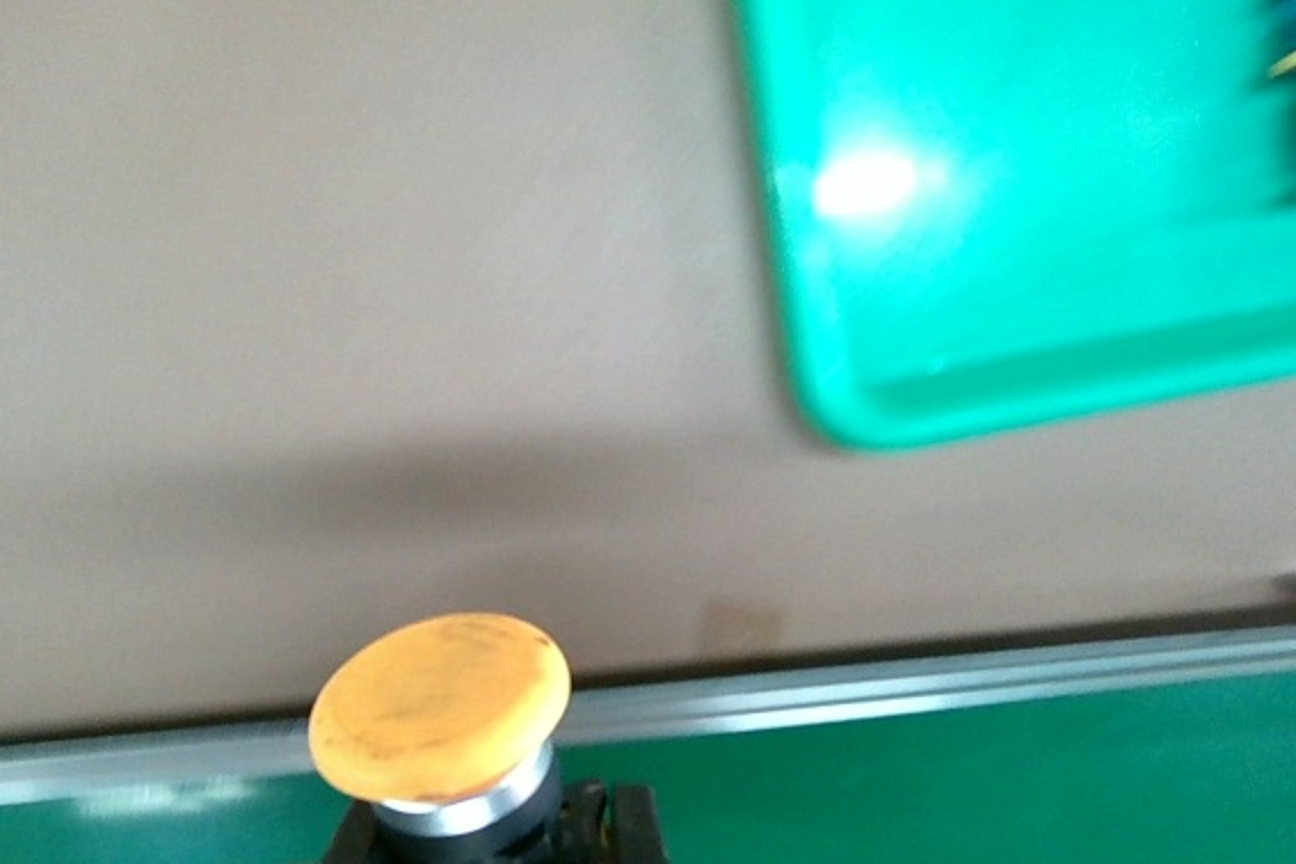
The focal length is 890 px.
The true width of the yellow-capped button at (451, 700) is 4 cm.
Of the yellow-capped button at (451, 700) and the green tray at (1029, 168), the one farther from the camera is the green tray.
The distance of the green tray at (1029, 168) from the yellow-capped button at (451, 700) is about 26 cm.
